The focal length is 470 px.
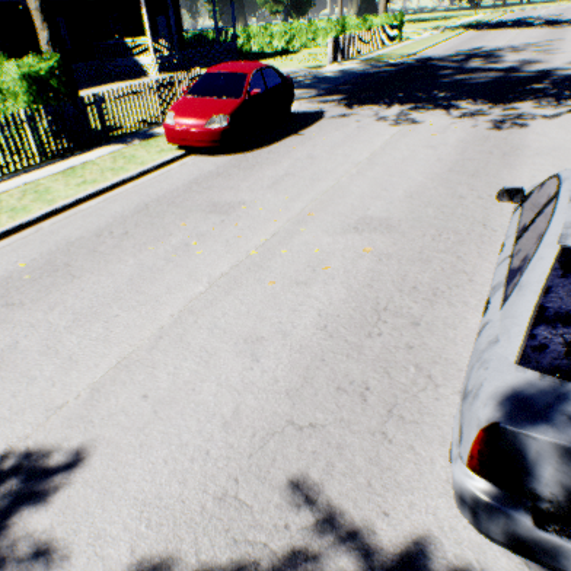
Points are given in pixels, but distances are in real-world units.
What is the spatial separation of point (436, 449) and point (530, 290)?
1.40 metres

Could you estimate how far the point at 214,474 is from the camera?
3260 millimetres

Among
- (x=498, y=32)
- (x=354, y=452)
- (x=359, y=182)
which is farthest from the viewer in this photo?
(x=498, y=32)

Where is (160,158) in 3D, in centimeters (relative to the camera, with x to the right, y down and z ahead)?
(-302, -299, 1148)

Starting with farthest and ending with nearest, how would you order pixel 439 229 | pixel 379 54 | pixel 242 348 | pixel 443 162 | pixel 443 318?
pixel 379 54, pixel 443 162, pixel 439 229, pixel 443 318, pixel 242 348

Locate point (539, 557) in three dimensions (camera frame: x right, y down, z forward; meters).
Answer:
(1.25, 1.35, 2.23)

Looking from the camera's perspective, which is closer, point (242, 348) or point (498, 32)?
point (242, 348)

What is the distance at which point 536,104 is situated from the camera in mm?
14250

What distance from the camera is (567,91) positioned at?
15684 millimetres

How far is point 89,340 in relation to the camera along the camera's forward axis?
4906 mm

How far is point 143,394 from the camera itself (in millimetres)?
4083

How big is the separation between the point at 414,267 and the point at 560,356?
12.0 feet

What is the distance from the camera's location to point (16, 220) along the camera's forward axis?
8.20m

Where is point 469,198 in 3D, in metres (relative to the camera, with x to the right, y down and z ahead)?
(2.96, -1.35, 7.95)

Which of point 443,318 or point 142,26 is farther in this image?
point 142,26

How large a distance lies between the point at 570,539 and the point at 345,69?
2604 cm

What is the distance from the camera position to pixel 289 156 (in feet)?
36.5

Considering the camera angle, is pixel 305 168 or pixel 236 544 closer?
pixel 236 544

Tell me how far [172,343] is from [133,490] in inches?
72.1

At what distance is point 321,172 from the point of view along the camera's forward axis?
9.82 meters

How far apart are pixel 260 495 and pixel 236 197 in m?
6.53

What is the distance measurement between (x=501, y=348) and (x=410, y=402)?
4.65ft

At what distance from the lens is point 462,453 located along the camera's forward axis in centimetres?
244
